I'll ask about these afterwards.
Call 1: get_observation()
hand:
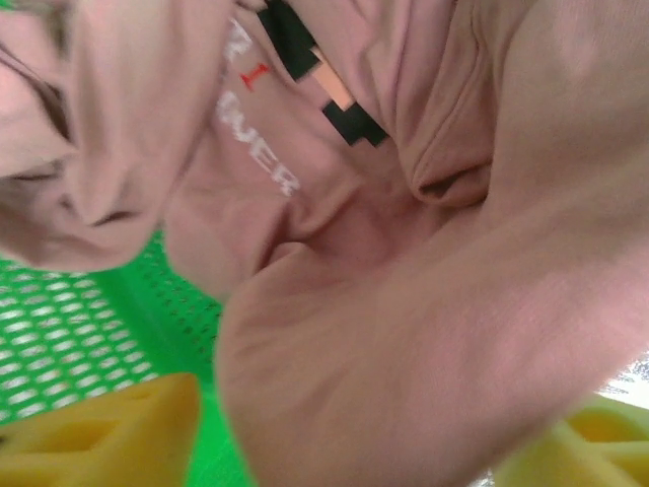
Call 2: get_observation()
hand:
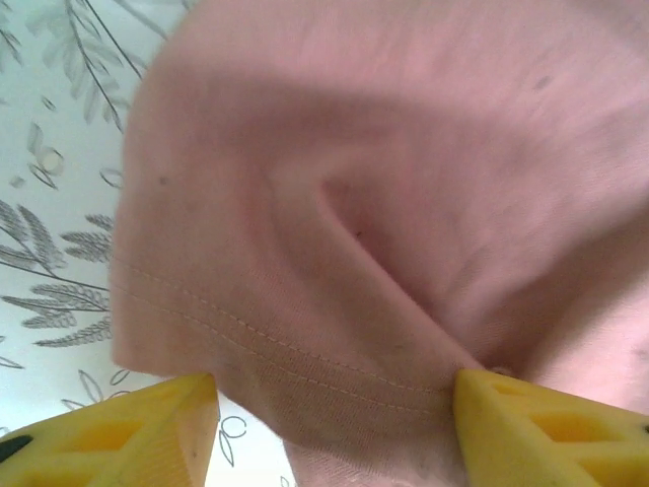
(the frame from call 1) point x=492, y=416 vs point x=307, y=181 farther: Point x=307, y=181
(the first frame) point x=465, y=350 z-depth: 0.061 m
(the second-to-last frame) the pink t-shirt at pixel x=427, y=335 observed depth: 0.067 m
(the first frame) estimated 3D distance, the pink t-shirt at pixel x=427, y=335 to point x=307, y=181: 0.107 m
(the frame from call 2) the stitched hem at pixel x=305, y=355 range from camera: 0.096 m
